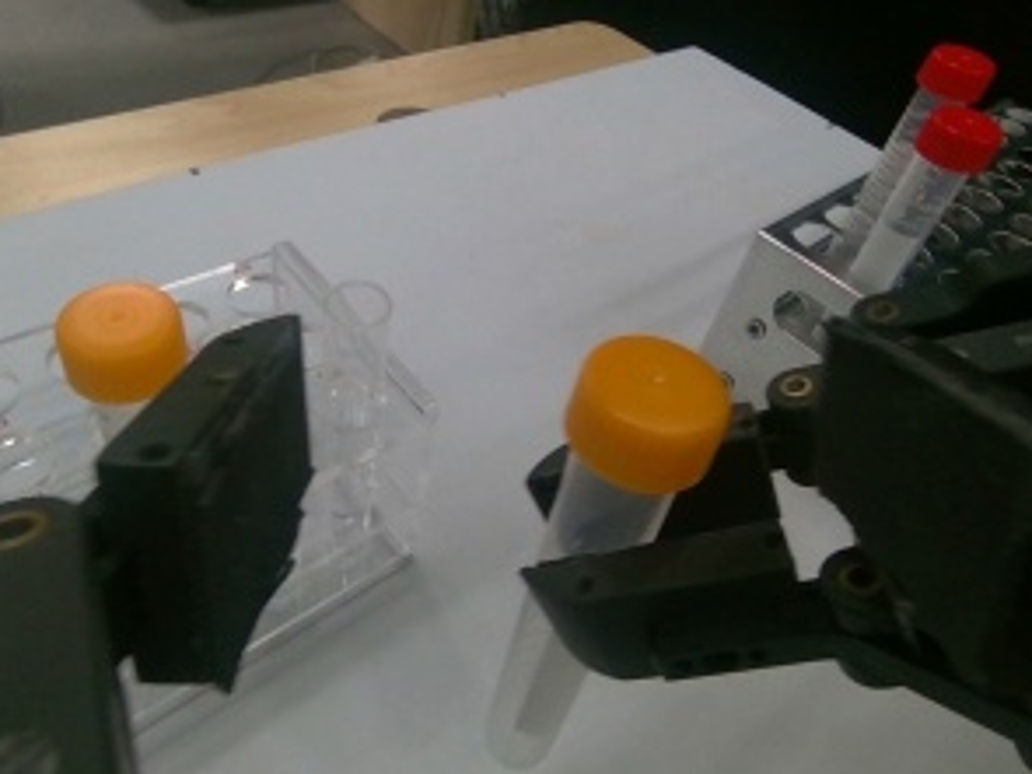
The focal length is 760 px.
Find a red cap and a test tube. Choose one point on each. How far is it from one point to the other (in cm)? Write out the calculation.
Red cap: at (960, 71), depth: about 25.0 cm
Test tube: at (960, 141), depth: about 21.5 cm
Gap across the image: about 4.0 cm
Depth gap = 25.0 - 21.5 = 3.5 cm
Total distance = sqrt(gap across the image^2 + depth gap^2) = sqrt(4.0^2 + 3.5^2) = 5.3 cm
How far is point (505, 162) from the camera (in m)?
0.421
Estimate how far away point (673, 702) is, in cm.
22.2
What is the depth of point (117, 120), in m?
0.431
